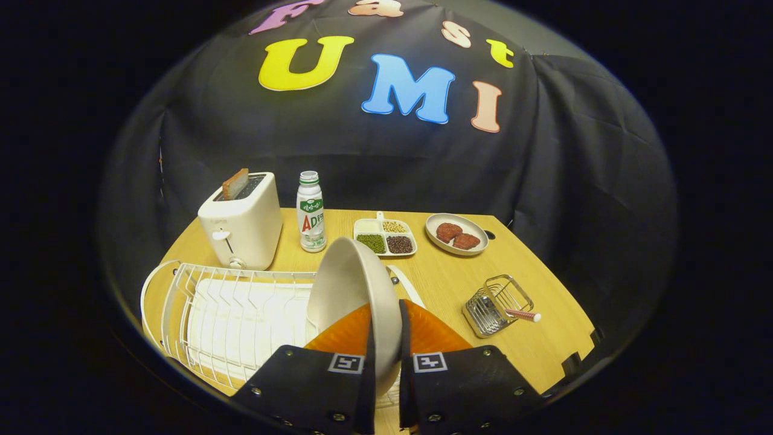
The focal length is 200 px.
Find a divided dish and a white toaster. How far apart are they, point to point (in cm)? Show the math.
Divided dish: pixel (385, 235), depth ~ 49.0 cm
White toaster: pixel (244, 224), depth ~ 25.1 cm
Difference in the image plane ~ 22.0 cm
Depth difference = 49.0 - 25.1 = 23.9 cm
Distance = sqrt(difference in the image plane**2 + depth difference**2) = sqrt(22.0**2 + 23.9**2) = 32.5 cm
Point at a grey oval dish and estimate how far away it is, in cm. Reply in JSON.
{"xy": [468, 251], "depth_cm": 46.3}
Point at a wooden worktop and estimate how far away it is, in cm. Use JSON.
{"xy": [531, 272], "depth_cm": 43.0}
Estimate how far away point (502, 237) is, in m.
0.604
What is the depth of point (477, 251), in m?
0.469
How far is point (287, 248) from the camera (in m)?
0.397
